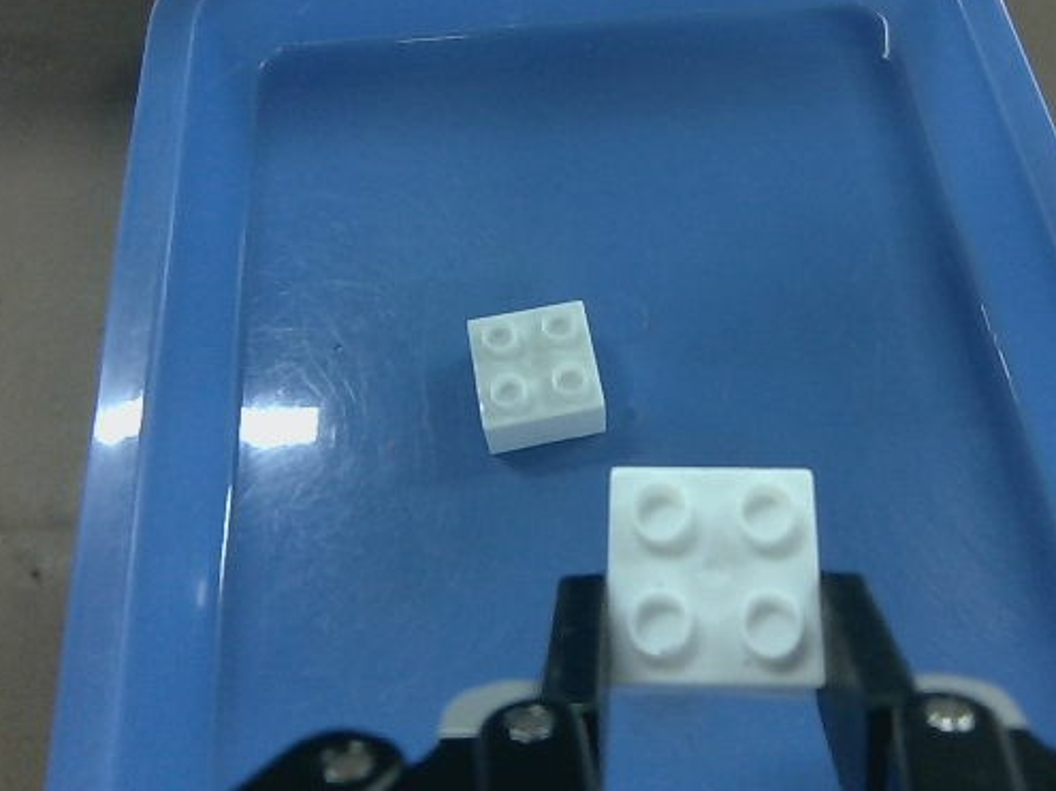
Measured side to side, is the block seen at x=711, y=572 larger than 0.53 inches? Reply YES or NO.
YES
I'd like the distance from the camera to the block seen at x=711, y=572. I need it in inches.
about 6 inches
